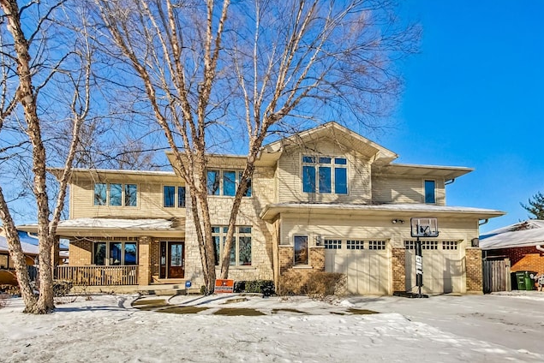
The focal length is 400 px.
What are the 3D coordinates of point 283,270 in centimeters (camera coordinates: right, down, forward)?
(41, 327, 1464)

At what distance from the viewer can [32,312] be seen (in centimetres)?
864

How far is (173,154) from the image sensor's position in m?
15.3

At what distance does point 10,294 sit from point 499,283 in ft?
60.3

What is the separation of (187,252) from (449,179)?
40.7 ft

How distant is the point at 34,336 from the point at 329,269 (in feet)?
34.6

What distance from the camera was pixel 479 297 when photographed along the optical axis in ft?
48.3

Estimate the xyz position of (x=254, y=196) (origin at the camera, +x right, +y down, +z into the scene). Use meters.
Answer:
(-0.74, 0.65, 17.36)

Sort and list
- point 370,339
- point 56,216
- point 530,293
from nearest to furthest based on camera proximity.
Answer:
point 370,339 → point 56,216 → point 530,293

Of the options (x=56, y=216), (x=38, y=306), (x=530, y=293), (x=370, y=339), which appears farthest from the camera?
(x=530, y=293)

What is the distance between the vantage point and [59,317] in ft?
27.2

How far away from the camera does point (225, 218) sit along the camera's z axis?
55.6ft

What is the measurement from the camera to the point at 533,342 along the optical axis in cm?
716

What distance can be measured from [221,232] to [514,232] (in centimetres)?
1626

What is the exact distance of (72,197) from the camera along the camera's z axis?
18.7 meters

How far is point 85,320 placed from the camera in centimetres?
803

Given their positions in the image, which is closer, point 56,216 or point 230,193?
point 56,216

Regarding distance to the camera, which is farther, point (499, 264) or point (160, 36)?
point (499, 264)

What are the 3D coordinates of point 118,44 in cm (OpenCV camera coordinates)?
(-429, -384, 1120)

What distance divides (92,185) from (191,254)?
640 cm

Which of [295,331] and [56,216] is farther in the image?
[56,216]

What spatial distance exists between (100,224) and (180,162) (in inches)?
252

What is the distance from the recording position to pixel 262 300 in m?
12.3
